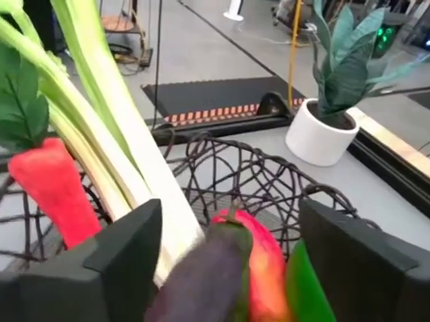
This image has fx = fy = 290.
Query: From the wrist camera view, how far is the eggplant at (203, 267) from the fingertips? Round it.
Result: 9 centimetres
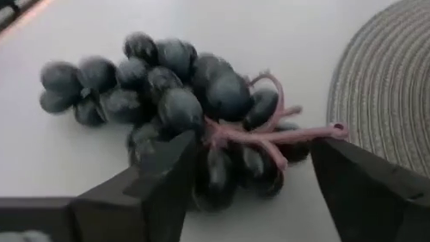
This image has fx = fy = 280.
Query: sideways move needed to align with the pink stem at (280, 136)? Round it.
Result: right 1 centimetre
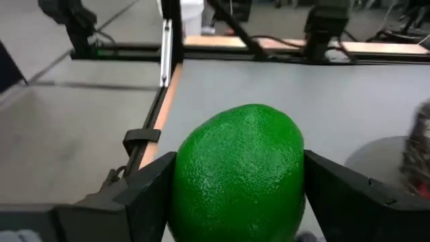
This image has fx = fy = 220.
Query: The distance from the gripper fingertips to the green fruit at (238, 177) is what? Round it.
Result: 3 centimetres
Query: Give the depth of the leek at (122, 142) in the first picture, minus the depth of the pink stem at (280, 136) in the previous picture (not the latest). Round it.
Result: 12 centimetres
